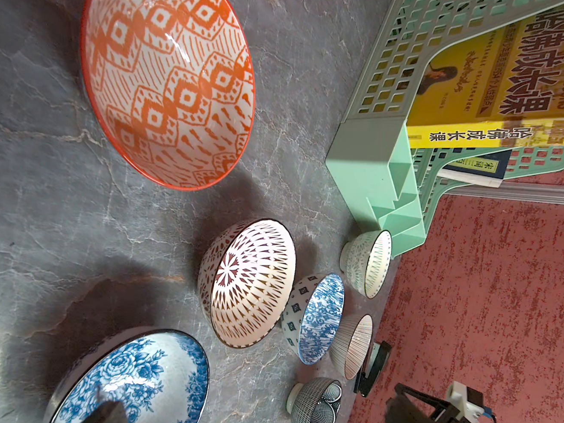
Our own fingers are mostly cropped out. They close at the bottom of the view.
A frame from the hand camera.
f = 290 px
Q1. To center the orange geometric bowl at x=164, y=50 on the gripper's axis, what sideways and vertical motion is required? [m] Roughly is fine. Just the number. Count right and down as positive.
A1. (-0.06, -0.11)

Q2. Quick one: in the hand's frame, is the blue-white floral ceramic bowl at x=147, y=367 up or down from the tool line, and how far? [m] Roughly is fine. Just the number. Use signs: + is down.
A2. 0.10

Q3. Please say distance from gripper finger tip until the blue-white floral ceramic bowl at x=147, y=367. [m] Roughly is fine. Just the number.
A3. 0.18

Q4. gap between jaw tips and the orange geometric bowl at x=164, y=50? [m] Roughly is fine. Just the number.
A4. 0.22

